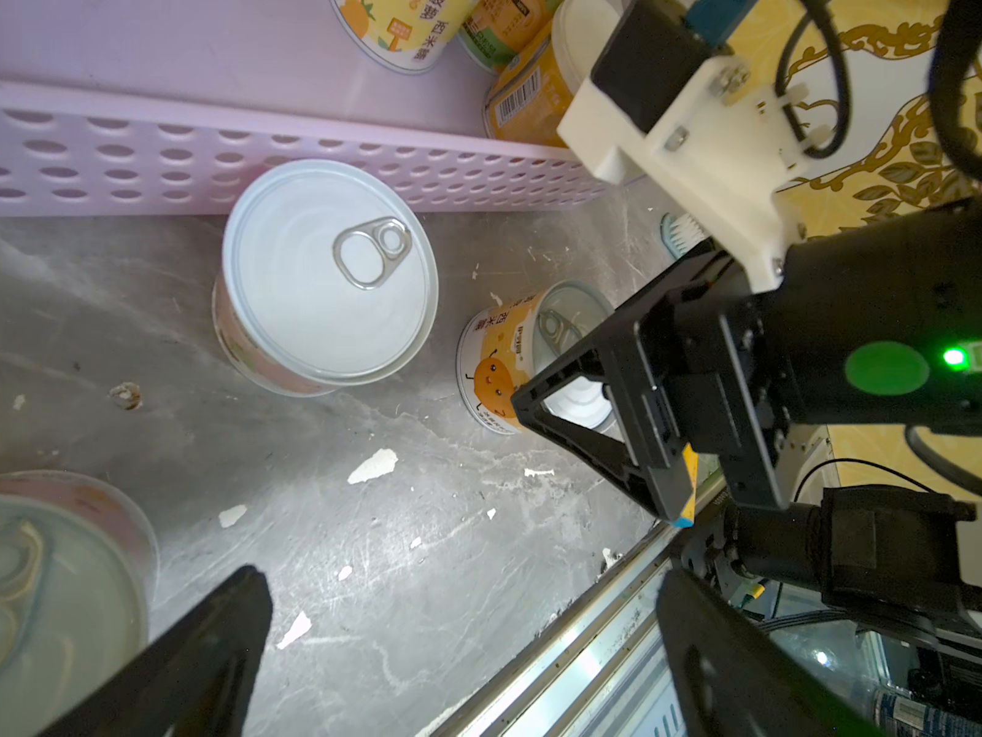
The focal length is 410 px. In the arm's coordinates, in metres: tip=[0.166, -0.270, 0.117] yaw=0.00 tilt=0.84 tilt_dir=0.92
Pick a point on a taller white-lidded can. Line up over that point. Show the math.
Taller white-lidded can: at (325, 305)
Going straight down, the gripper lands at: (317, 512)
Offset right in the picture ≈ -0.017 m
Offset up in the picture ≈ 0.075 m
Picture right, in the arm's axes = (cos(yaw), sin(yaw)) = (cos(0.00), sin(0.00)) = (1.000, 0.000)
Picture up, in the arm's axes = (-sin(yaw), cos(yaw)) = (0.000, 1.000)
Move = offset right · picture right + offset up · picture up = -0.017 · (1.000, 0.000) + 0.075 · (0.000, 1.000) = (-0.017, 0.075) m
Goal = tip + move = (0.166, -0.270) + (-0.017, 0.075) = (0.149, -0.195) m
Distance to move = √((-0.017)² + 0.075²) = 0.077 m
Lined up before the move (within 0.02 m)? 0.077 ≥ 0.02, so no
